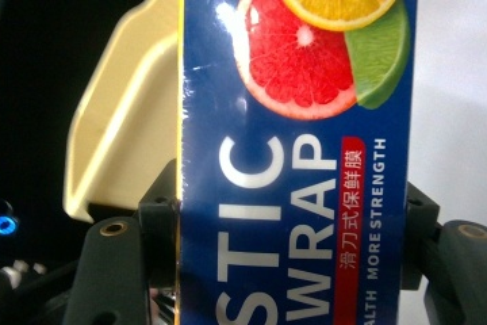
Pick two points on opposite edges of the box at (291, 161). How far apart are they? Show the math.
True size ≈ 5.4 cm
Edge pixels: (179, 160), (406, 164)
Size in pixels = sqrt((406 - 179)^2 + (164 - 160)^2) = 227 px
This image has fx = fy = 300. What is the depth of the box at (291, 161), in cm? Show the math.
Distance = focal length * true size / size in pixels = 300 * 5.4 / 227 = 7.1 cm
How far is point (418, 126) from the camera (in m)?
0.204
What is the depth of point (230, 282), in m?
0.072
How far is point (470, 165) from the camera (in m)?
0.175
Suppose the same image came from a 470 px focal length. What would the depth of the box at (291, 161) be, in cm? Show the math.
Distance = focal length * true size / size in pixels = 470 * 5.4 / 227 = 11.2 cm
